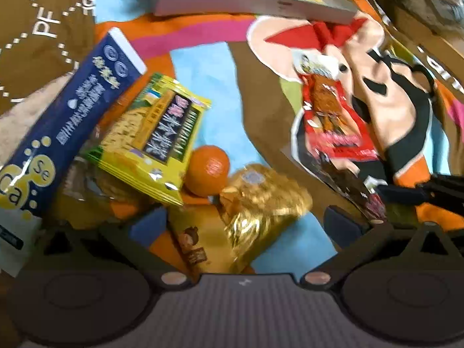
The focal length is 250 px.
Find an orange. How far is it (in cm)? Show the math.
Location: (209, 171)
Edge pixels: (200, 197), (216, 146)
Size in pixels = sqrt((216 - 200)**2 + (197 - 146)**2) = 53 px
Actual size ~ 3.6 cm
Distance = focal length * actual size / size in pixels = 250 * 3.6 / 53 = 17.0 cm
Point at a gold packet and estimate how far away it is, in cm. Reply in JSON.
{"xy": [257, 209], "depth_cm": 14.9}
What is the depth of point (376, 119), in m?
0.267
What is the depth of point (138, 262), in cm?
6.5
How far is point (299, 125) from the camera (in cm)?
25.3
